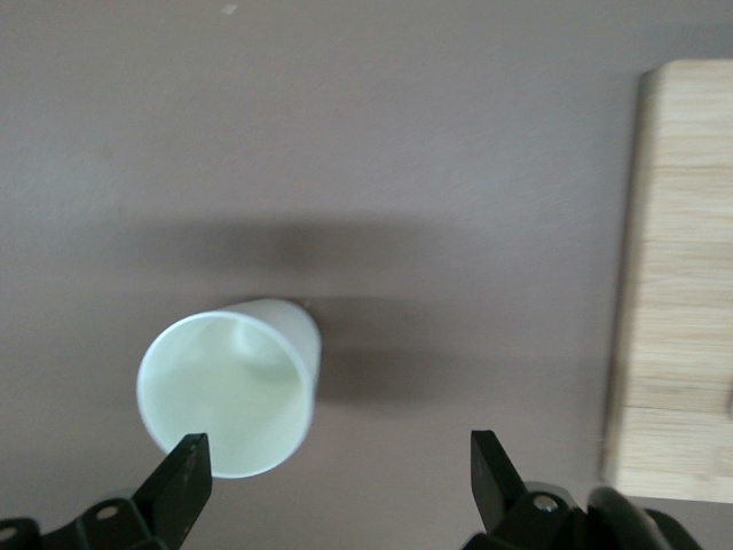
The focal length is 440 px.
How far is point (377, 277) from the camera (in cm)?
25.9
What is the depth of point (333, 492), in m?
0.279
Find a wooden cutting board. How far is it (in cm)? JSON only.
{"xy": [670, 421], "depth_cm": 24.6}
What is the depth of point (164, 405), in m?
0.197
